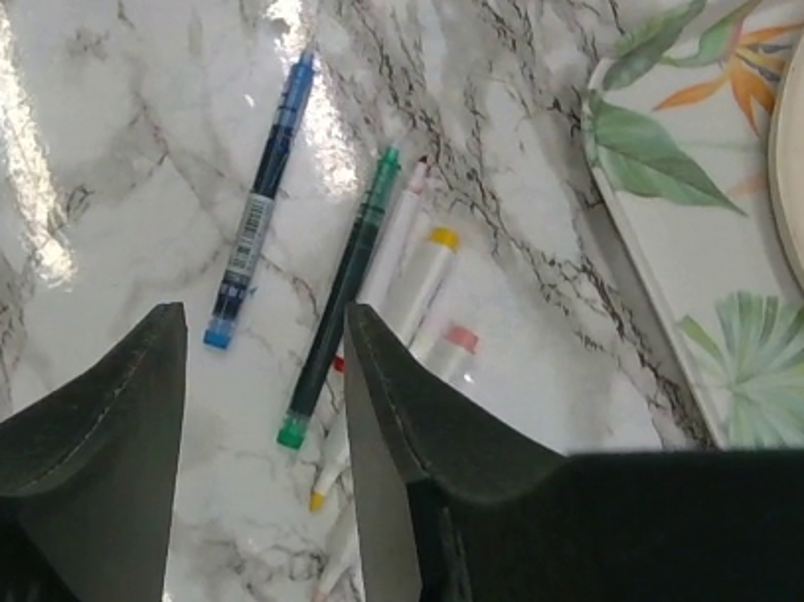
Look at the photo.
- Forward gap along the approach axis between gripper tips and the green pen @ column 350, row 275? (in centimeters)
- ~8.6cm
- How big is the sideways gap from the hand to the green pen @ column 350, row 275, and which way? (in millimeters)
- 27mm to the right
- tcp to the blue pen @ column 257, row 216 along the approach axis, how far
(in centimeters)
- ~10.4cm
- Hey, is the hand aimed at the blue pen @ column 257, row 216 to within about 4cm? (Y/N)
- N
